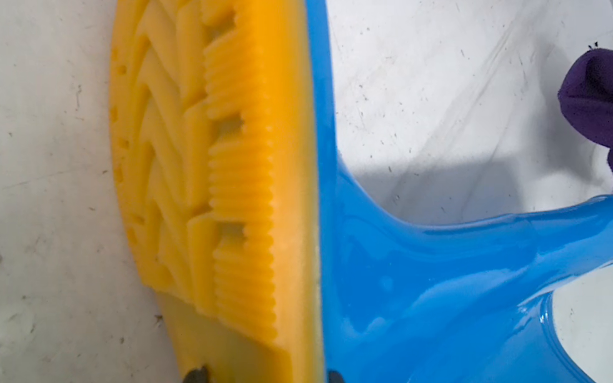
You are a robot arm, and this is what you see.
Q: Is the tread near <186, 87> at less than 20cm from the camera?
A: Yes
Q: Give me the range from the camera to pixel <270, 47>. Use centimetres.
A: 6cm
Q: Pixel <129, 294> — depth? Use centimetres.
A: 12cm
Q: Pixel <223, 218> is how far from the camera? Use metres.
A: 0.07m
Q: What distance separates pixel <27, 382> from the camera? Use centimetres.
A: 11cm
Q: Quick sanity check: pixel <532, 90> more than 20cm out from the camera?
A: Yes
